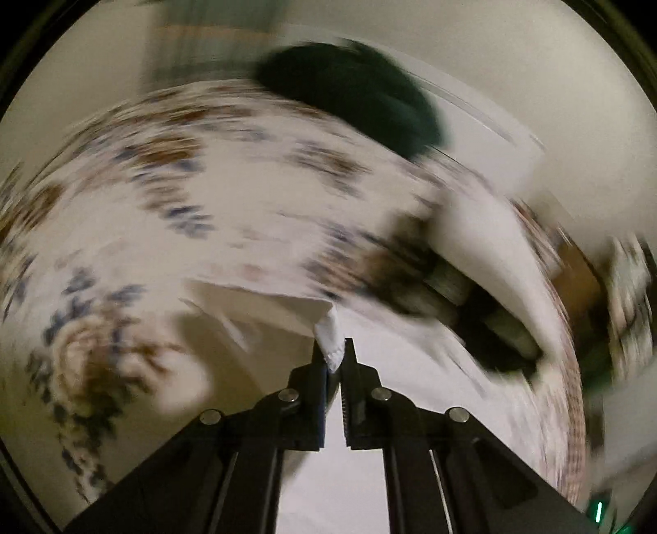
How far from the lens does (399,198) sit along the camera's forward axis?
51.4 cm

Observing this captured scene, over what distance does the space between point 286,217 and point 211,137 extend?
0.921ft

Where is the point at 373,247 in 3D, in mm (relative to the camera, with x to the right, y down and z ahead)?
(65, -45, 373)

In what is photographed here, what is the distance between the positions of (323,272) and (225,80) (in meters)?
1.083

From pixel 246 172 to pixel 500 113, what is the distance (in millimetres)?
1360

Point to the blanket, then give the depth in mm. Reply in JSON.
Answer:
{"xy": [172, 205], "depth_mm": 286}

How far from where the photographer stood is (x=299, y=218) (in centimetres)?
35.8

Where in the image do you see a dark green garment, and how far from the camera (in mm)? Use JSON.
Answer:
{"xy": [361, 95], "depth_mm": 729}

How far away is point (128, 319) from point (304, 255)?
222mm

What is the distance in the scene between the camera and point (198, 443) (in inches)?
2.14

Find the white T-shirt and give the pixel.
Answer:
[331,343]

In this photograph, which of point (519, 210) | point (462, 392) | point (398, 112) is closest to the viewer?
point (462, 392)

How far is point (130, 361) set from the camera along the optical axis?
0.166 metres

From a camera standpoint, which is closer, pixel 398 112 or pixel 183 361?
pixel 183 361

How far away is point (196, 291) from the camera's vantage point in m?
0.237

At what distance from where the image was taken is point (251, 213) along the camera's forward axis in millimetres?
331

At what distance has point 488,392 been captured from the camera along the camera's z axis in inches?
10.31

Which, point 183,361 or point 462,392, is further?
point 462,392

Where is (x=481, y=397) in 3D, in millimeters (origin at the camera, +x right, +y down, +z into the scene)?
(196, 156, 256)

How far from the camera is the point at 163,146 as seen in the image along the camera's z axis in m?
0.355
